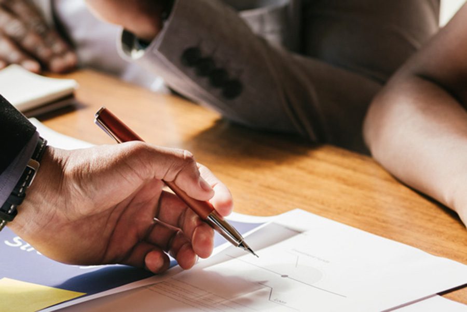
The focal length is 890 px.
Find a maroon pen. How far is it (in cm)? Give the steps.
Location: (192, 203)
Endpoints: (97, 111), (256, 255)
Apparent size = sqrt((256 - 97)^2 + (255 - 111)^2) = 215 px
True size: about 13.6 cm
Distance from the camera = focal length * true size / apparent size = 890 * 13.6 / 215 = 56.3 cm
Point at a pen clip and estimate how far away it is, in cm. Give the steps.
Location: (104, 125)
Endpoints: (96, 113), (117, 142)
Apparent size = sqrt((117 - 96)^2 + (142 - 113)^2) = 36 px
True size: about 2.4 cm
Distance from the camera = focal length * true size / apparent size = 890 * 2.4 / 36 = 59.3 cm
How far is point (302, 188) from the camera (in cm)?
67.9
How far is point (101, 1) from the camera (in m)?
0.83
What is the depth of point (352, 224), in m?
0.62
